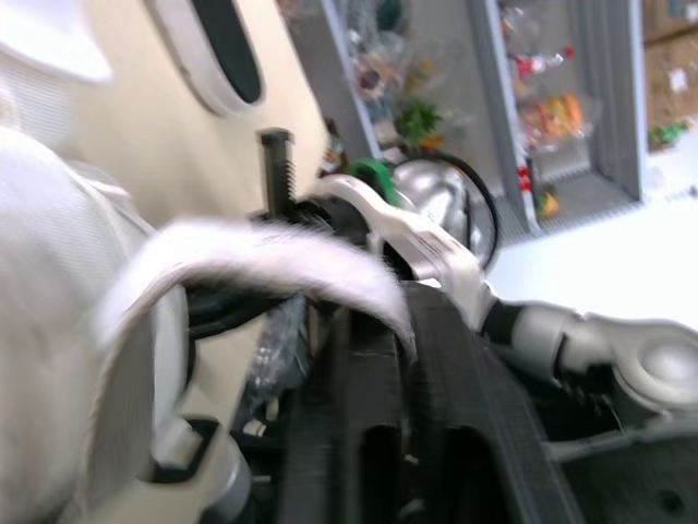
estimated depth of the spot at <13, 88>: 14.5 centimetres
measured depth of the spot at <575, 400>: 30.8 centimetres
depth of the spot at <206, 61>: 25.9 centimetres
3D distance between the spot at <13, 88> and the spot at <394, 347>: 16.3 centimetres
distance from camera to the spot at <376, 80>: 125.4 centimetres
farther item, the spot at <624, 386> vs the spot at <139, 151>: the spot at <624, 386>
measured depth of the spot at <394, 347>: 6.5 centimetres
